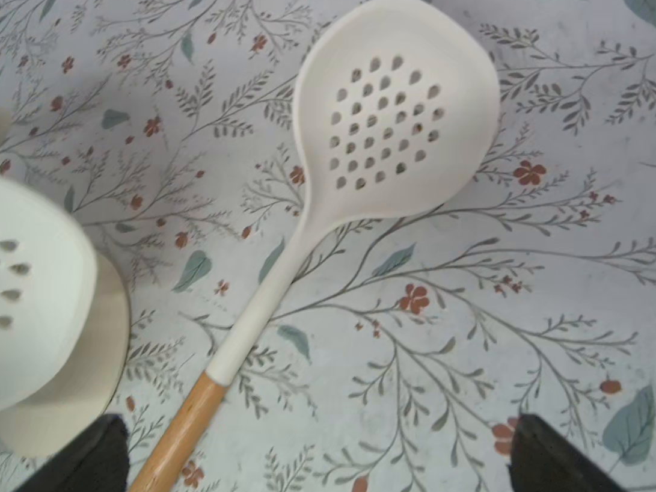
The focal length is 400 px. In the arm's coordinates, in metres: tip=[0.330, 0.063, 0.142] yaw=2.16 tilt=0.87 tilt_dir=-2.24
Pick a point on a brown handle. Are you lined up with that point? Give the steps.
Brown handle: pixel (161, 471)
Going straight down, the gripper lands at: (409, 399)
Error right in the picture ≈ -0.145 m
Error up in the picture ≈ -0.038 m
Picture right, in the arm's axes = (cos(yaw), sin(yaw)) = (cos(2.16), sin(2.16)) = (-0.556, 0.831)
Picture up, in the arm's axes = (-sin(yaw), cos(yaw)) = (-0.831, -0.556)
Move = error right · picture right + error up · picture up = -0.145 · (-0.556, 0.831) + (-0.038) · (-0.831, -0.556) = (0.112, -0.099) m
Target = tip + move = (0.330, 0.063) + (0.112, -0.099) = (0.442, -0.036) m
Length of the move = √(0.112² + (-0.099)²) = 0.149 m
Lined up (within 0.02 m)? 0.149 ≥ 0.02, so no
